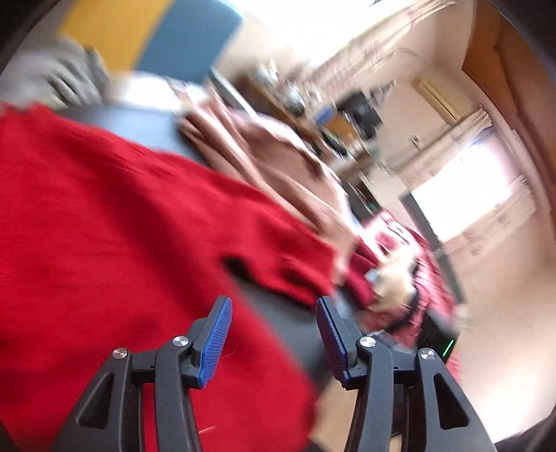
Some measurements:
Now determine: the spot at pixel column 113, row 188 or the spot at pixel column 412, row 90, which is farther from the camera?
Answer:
Checking the spot at pixel column 113, row 188 against the spot at pixel column 412, row 90, the farther from the camera turns out to be the spot at pixel column 412, row 90.
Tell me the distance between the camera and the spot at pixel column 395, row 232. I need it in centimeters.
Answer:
The z-distance from the camera to the spot at pixel column 395, row 232 is 107.6cm.
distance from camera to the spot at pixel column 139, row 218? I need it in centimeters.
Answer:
Relative to the camera, the spot at pixel column 139, row 218 sits at a depth of 17.0cm.
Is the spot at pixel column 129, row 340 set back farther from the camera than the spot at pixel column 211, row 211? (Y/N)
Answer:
N
